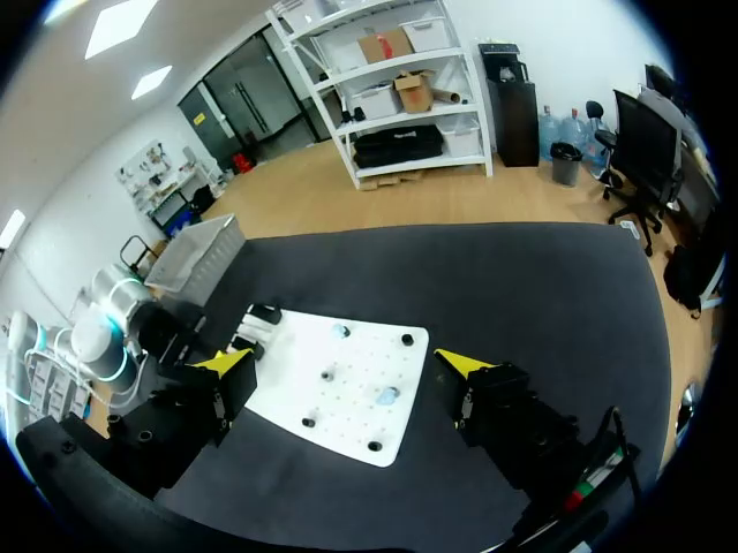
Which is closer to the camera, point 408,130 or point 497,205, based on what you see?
point 497,205

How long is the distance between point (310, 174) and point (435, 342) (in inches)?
110.44

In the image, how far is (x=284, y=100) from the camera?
3055 mm

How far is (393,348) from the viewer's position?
0.263 metres

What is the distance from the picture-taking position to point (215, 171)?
12.989 ft

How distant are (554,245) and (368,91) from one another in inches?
63.72

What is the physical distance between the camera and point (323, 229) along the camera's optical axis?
184.1 cm

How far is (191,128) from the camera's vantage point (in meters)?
3.330

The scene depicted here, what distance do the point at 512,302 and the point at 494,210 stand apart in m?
1.369

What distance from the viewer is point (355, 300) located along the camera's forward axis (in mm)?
335

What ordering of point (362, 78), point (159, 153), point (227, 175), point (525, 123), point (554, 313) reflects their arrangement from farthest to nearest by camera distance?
point (227, 175) > point (159, 153) > point (362, 78) > point (525, 123) > point (554, 313)

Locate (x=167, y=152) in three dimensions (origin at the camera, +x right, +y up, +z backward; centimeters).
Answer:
(-321.4, 202.5, -295.6)

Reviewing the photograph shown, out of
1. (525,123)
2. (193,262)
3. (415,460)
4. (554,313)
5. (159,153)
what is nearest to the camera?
(415,460)

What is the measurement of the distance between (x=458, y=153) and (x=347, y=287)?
5.700 ft

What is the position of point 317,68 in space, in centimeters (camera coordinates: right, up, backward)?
(-46.0, 259.4, -233.7)

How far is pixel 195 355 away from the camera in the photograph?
37.8cm

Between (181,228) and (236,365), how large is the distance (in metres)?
3.918

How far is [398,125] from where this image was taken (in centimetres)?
183.6

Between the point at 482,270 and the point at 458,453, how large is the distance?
222 millimetres

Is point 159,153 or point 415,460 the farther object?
point 159,153

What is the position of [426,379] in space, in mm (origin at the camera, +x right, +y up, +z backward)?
(76, -116, -229)

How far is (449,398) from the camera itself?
0.086 meters

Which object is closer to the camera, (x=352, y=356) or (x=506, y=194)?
(x=352, y=356)
